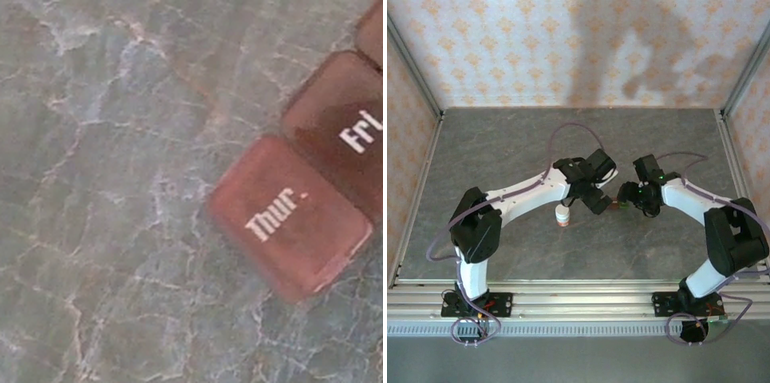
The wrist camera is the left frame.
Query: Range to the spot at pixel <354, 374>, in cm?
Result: approx. 18.4 centimeters
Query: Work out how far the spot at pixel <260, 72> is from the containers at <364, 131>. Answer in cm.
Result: approx. 4.1 centimeters
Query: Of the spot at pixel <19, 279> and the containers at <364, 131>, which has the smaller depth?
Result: the containers at <364, 131>
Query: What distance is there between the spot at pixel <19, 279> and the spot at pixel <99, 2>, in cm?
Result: approx. 9.2 centimeters
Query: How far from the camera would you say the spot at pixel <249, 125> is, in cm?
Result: approx. 18.6 centimeters
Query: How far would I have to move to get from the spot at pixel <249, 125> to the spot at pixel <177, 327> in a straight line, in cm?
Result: approx. 6.6 centimeters
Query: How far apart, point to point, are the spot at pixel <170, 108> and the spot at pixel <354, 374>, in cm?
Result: approx. 9.6 centimeters
